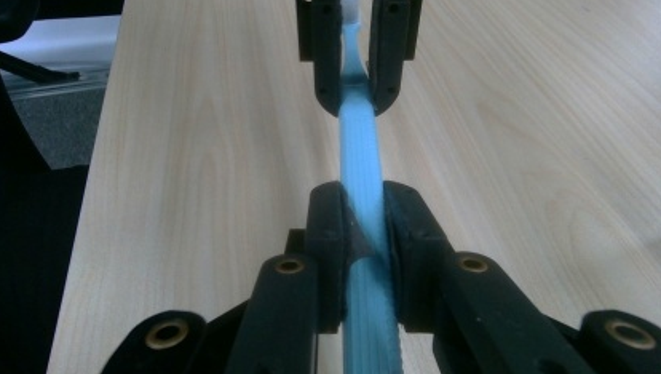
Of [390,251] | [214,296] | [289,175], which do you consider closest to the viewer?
[390,251]

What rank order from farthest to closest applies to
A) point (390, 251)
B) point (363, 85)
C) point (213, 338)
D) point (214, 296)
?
point (214, 296), point (363, 85), point (390, 251), point (213, 338)

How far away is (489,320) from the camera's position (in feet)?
0.176

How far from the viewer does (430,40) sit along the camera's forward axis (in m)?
0.270

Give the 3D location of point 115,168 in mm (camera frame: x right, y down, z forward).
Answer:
(-122, -10, 195)

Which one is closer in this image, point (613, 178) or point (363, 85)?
point (363, 85)

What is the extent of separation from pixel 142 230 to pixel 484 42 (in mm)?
271

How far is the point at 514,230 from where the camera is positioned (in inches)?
7.04

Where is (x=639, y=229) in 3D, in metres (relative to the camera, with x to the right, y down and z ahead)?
(0.161, 0.022, 0.180)

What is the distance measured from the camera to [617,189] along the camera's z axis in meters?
0.194

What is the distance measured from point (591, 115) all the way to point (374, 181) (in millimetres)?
216

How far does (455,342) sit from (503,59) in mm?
253

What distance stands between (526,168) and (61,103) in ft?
3.802

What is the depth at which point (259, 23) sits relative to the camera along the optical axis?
27.9 cm

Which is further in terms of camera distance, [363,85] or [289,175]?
[289,175]

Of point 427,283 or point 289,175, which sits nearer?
point 427,283

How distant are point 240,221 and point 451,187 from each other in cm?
11.6

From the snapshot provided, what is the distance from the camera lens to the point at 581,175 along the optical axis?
199 millimetres

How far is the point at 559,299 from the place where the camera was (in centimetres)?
15.9

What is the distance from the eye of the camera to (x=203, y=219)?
0.179 meters

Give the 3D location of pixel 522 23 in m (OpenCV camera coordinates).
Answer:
(0.159, -0.135, 0.285)

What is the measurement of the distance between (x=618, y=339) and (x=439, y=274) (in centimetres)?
2.8

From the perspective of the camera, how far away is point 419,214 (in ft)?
0.257
